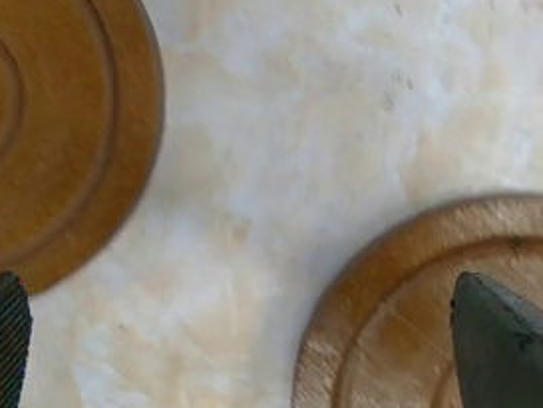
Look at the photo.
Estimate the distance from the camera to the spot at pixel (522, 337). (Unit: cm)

11.6

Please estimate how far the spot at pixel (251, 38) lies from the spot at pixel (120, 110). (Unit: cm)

3.7

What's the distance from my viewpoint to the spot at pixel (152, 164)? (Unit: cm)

21.5

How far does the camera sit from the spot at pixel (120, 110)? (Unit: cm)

20.9

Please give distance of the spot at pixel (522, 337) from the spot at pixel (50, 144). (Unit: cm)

13.6

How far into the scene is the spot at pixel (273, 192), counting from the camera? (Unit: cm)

22.0

